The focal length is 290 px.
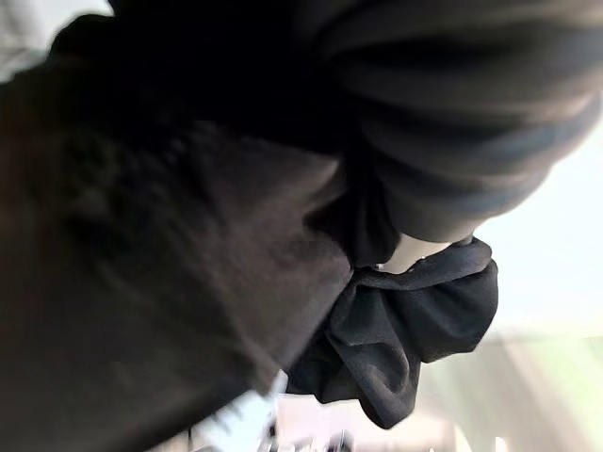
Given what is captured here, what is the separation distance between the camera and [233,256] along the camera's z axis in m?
0.066

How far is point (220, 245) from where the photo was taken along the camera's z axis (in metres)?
0.064

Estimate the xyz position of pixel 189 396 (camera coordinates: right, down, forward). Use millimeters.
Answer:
(-24, 31, 60)

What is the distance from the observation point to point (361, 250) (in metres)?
0.087

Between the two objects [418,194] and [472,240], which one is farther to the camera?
[472,240]

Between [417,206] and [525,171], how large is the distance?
2.2 centimetres

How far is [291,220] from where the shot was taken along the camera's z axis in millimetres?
73

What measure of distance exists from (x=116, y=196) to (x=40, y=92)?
0.089 feet

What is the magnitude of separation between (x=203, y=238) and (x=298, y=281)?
0.027 metres

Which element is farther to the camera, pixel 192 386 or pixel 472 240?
pixel 472 240

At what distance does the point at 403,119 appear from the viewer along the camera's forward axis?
59mm

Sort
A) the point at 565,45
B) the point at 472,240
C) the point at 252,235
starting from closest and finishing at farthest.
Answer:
the point at 565,45
the point at 252,235
the point at 472,240

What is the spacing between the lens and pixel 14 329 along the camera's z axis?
1.93 inches

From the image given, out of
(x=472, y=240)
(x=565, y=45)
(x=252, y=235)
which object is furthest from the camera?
(x=472, y=240)

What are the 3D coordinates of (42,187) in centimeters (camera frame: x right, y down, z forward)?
(-5.2, -1.1, 5.7)

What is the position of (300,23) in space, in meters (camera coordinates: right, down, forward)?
(-0.001, -0.041, 0.055)

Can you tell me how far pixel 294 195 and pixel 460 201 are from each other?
0.039 metres

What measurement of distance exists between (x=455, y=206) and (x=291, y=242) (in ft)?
0.132

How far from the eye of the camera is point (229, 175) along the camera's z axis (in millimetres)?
65

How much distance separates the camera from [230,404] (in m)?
0.065

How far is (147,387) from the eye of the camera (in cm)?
5.6

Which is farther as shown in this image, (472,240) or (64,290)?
(472,240)
